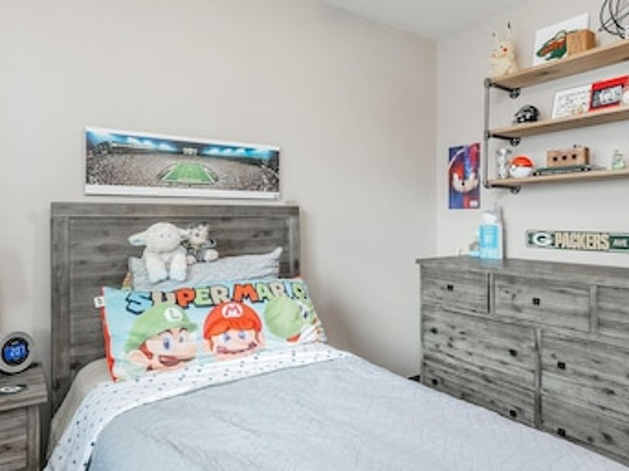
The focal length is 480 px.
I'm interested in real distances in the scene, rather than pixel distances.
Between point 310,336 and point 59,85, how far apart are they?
158 centimetres

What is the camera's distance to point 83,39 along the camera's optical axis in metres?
2.33

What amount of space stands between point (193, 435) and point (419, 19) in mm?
2834

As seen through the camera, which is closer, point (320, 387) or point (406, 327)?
point (320, 387)

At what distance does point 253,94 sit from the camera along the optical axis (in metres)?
2.76

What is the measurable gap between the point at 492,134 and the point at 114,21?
2112 millimetres

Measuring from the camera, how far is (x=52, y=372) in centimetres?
227

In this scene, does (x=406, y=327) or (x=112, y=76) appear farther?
(x=406, y=327)

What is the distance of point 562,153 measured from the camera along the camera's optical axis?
8.34 ft

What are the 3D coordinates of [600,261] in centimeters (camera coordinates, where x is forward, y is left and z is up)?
(251, -159, -14)

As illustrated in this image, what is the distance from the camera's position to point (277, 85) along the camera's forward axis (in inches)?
112

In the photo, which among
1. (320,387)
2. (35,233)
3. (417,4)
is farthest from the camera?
(417,4)

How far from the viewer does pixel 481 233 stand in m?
3.01

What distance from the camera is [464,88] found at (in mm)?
3309

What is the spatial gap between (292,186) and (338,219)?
15.1 inches

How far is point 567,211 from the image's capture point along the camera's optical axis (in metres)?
2.67

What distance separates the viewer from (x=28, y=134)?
87.9 inches

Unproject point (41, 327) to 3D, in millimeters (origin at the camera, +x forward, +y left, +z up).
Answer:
(2285, 1175, -397)

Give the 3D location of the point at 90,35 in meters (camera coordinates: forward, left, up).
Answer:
(2.35, 1.01, 0.93)

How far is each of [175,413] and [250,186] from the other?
142 centimetres

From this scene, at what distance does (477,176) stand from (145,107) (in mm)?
2094

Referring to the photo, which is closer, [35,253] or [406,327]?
[35,253]

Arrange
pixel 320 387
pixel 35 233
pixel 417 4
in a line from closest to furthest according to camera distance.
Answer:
pixel 320 387
pixel 35 233
pixel 417 4
